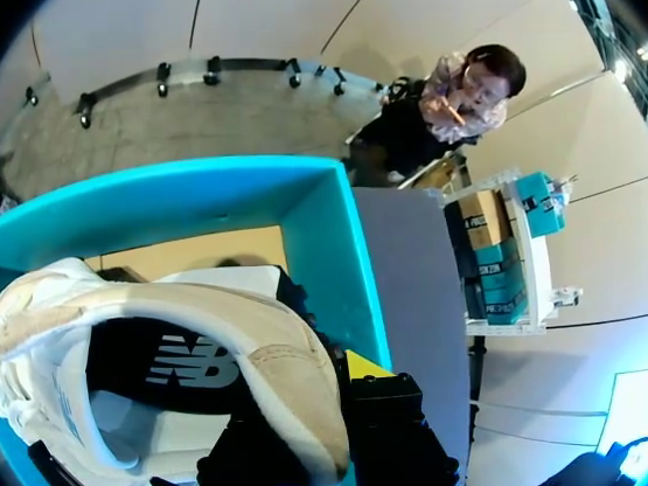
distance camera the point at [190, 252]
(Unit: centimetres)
22.7 centimetres
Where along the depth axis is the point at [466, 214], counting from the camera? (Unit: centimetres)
113.0 centimetres
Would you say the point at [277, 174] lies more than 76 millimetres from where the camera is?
yes
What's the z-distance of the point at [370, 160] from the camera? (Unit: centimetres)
142.3 centimetres
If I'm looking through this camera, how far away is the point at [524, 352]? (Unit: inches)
44.5 inches
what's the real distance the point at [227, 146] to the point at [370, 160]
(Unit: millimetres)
829 millimetres
